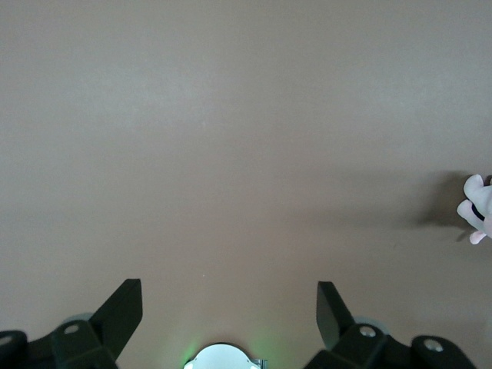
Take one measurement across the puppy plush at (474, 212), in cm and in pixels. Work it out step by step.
Real size ≈ 14.2 cm
Edges: (474, 175), (474, 244)
Apparent size = 244 - 175 = 69 px
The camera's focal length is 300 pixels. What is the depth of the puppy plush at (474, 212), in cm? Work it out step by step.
Depth = focal length * real size / apparent size = 300 * 14.2 / 69 = 61.7 cm
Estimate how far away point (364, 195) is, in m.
0.61
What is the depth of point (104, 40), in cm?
57.4
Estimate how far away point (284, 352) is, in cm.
69.5
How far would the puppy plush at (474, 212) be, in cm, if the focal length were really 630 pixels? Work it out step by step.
Depth = focal length * real size / apparent size = 630 * 14.2 / 69 = 129.7 cm
